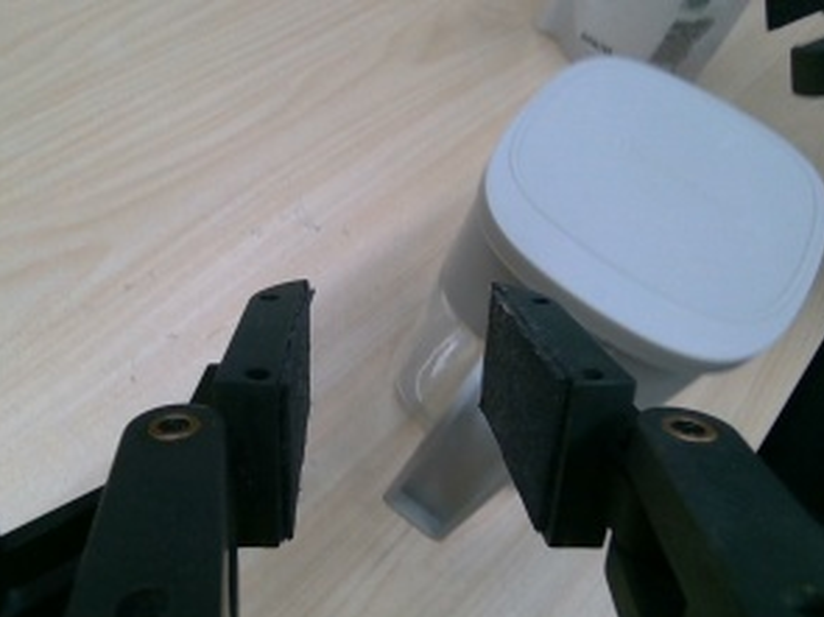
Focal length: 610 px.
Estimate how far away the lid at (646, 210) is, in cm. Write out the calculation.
True span ≈ 7.3 cm
Edges: (511, 129), (801, 303)
Span in the image = √((801 - 511)² + (303 - 129)²) = 338 px
Depth = focal length × true span / span in the image = 610 × 7.3 / 338 = 13.2 cm
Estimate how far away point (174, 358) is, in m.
0.223
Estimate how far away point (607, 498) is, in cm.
8.2
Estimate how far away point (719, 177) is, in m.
0.144
